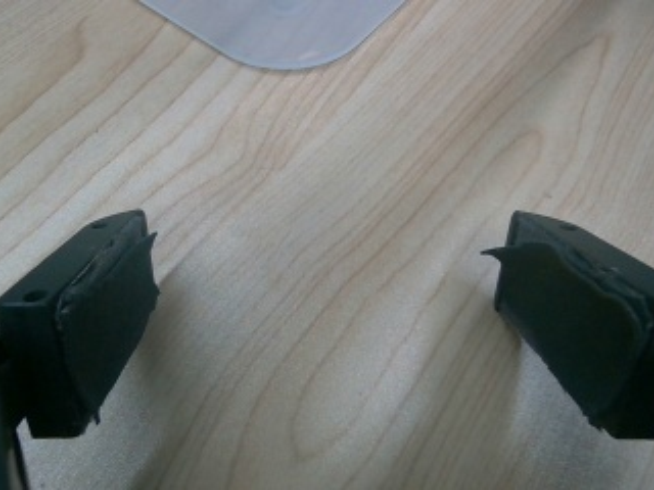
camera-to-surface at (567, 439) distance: 94mm
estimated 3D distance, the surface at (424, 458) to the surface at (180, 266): 67mm
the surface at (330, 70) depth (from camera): 132mm
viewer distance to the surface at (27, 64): 126mm
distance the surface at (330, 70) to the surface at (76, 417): 110mm
